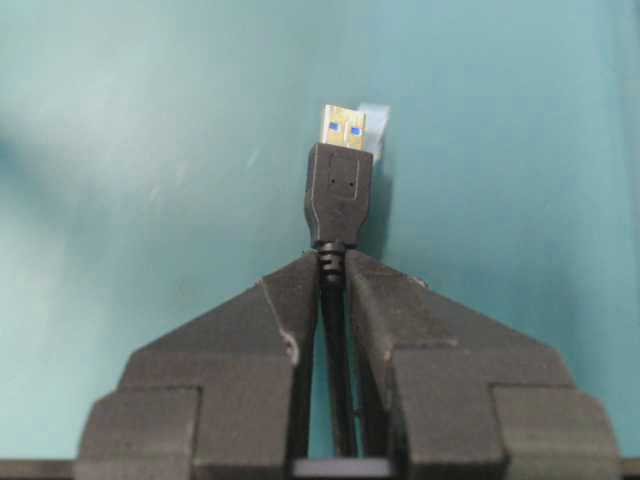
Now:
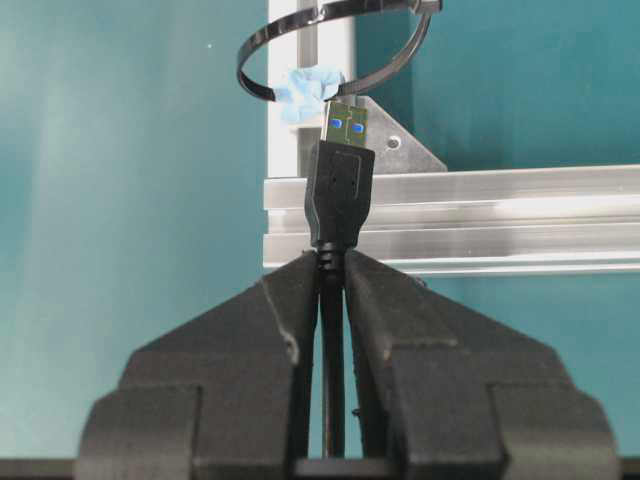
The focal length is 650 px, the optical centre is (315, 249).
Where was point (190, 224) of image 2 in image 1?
out of view
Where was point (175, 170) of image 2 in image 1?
out of view
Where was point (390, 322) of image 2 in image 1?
on the gripper
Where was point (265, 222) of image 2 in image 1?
out of view
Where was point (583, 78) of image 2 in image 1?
out of view
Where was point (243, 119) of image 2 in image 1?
out of view
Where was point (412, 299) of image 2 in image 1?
on the gripper
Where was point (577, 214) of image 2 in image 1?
out of view
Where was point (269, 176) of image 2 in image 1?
out of view
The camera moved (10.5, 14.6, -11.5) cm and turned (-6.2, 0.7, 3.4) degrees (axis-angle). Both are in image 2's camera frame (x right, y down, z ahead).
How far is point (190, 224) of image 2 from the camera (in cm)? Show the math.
Same point in image 1: out of view, so can't triangulate
Depth ~ 24.8 cm
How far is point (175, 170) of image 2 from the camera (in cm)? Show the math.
Same point in image 1: out of view, so can't triangulate
Depth ~ 25.4 cm
